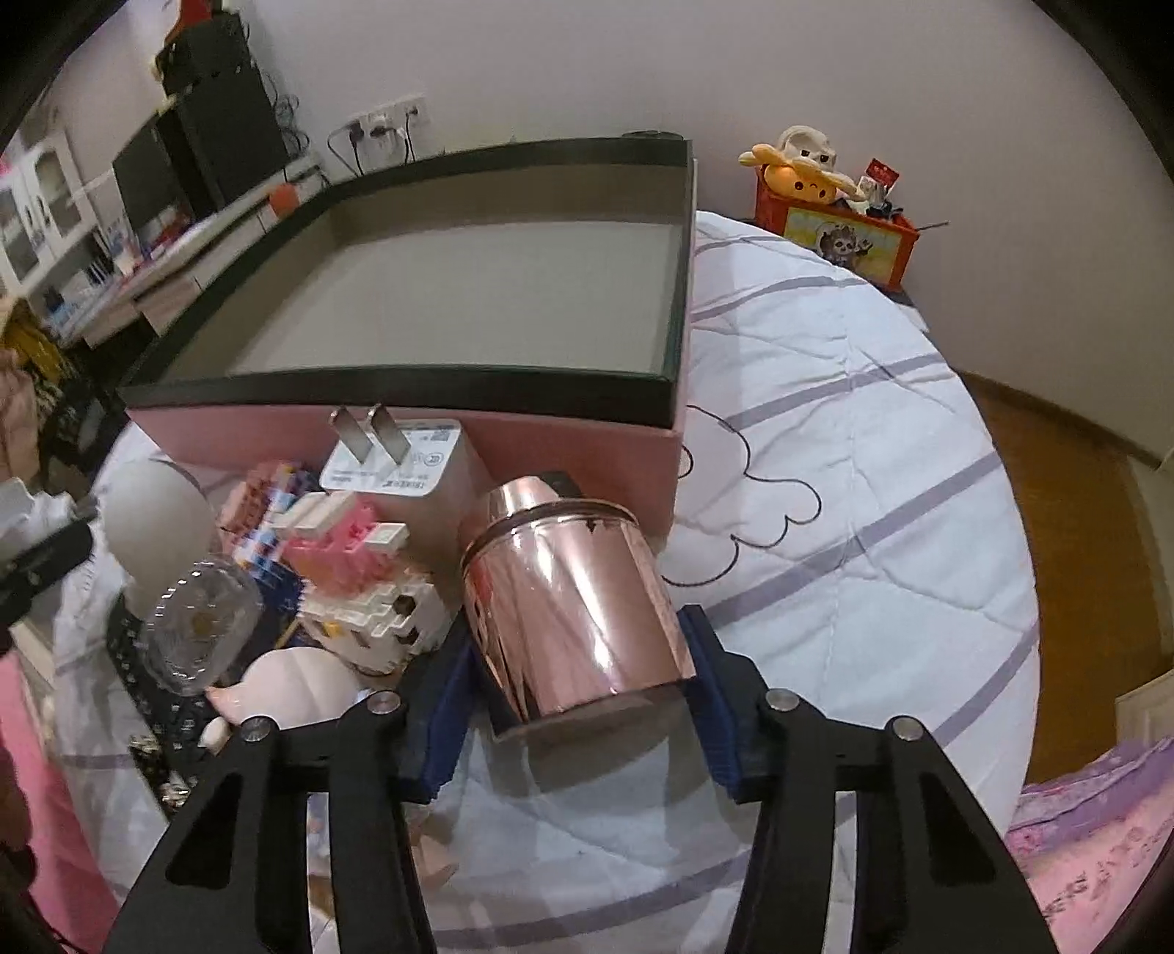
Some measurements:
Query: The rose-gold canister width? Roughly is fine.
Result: 4 cm
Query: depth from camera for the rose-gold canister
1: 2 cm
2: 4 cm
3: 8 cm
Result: 3
